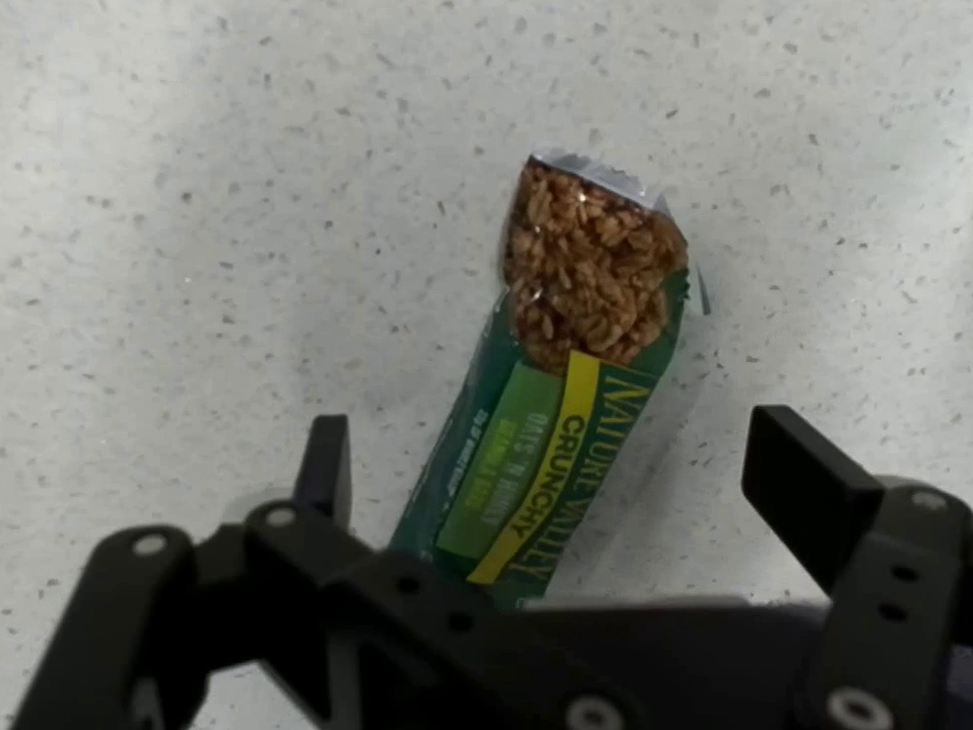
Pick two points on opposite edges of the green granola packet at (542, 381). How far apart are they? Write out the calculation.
Real size ≈ 4.2 cm
Endpoints: (473, 357), (638, 415)
Size in the image = √((638 - 473)² + (415 - 357)²) = 175 px
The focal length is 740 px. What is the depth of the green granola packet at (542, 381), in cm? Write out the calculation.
Depth = focal length · real size / size in the image = 740 · 4.2 / 175 = 17.8 cm
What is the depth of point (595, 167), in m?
0.162
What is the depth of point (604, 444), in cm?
17.8
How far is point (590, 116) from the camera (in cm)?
17.1
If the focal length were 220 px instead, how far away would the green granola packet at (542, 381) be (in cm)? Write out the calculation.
Depth = focal length · real size / size in the image = 220 · 4.2 / 175 = 5.3 cm
